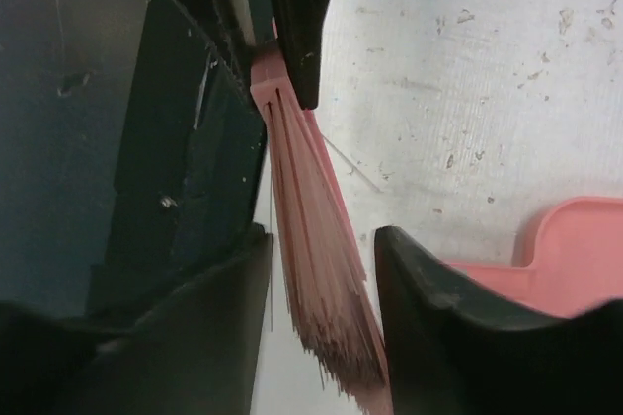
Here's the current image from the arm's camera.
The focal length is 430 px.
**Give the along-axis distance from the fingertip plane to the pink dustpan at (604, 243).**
9.7 cm

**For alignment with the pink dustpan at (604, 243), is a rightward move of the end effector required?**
Yes

